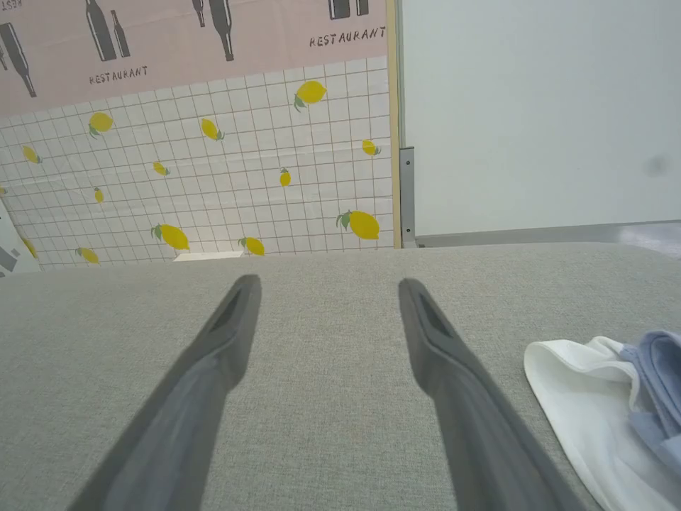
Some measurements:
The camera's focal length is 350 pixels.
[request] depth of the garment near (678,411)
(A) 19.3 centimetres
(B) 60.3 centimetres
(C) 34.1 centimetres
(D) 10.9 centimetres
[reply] (A)
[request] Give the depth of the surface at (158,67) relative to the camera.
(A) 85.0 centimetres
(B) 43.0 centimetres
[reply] (A)
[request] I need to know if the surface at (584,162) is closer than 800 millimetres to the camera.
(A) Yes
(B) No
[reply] (B)
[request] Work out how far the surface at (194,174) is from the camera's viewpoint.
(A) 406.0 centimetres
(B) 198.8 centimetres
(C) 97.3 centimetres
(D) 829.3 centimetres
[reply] (C)
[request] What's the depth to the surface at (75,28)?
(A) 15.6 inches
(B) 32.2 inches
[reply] (B)
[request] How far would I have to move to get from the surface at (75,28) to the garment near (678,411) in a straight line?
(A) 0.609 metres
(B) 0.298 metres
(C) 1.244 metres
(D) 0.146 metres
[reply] (C)
